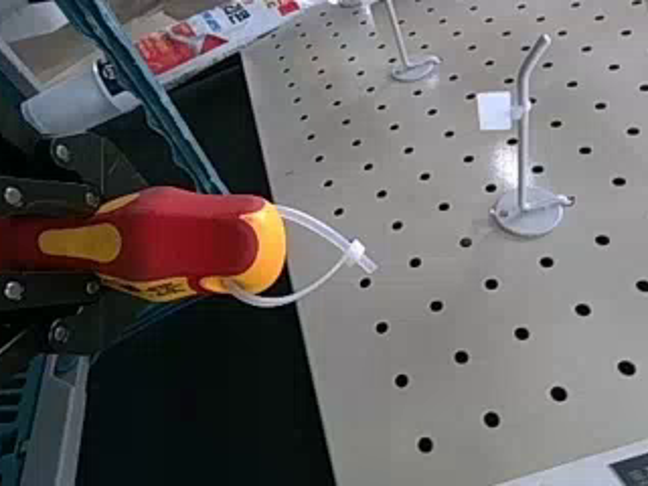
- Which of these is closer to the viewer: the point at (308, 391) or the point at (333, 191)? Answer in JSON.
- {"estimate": "point at (308, 391)"}
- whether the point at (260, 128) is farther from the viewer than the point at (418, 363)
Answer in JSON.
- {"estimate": true}
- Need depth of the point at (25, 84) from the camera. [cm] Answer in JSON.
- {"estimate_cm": 29.0}
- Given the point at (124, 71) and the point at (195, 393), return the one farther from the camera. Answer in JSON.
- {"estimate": "point at (195, 393)"}
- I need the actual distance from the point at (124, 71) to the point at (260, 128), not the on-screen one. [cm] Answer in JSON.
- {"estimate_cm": 21.0}
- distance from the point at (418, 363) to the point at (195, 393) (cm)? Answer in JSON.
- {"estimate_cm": 12.3}
